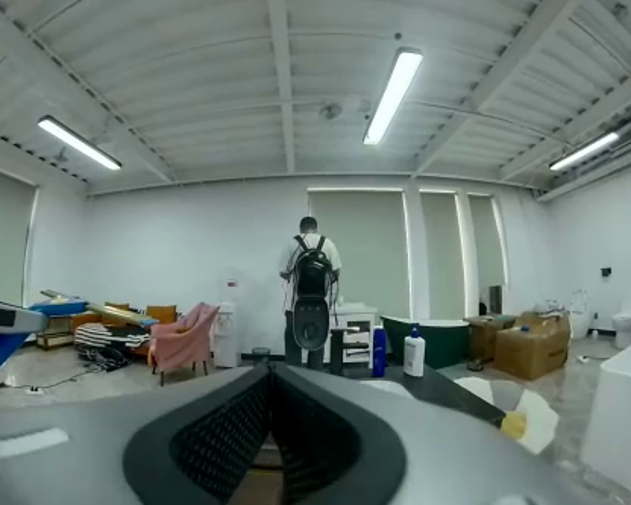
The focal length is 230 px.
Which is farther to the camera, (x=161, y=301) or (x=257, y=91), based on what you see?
(x=161, y=301)

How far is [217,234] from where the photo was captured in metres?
3.142

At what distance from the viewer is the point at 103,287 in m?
2.785

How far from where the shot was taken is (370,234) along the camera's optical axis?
347.8 centimetres

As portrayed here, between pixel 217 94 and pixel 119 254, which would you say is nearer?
pixel 217 94

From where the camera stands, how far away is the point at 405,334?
8.565ft

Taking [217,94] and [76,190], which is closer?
[217,94]

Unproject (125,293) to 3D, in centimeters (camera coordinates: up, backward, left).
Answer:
(-66.0, -283.2, 296.8)

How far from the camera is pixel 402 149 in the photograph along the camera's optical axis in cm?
303.7

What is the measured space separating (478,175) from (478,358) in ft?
9.086

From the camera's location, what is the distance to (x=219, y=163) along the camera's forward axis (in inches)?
118.05

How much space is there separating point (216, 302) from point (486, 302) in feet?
14.127

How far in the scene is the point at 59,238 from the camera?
7.597 ft

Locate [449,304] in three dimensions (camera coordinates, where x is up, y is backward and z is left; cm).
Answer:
(-79.4, -343.6, -213.2)

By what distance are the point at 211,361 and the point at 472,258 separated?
4202 mm

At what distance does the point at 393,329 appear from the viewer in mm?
2729

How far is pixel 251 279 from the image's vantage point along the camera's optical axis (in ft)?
10.129

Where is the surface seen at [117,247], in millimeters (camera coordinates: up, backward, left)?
(83, -2915, 3210)

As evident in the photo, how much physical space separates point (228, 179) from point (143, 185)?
1.410 metres

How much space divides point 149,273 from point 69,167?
221.8 cm

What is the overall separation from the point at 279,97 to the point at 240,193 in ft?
5.773
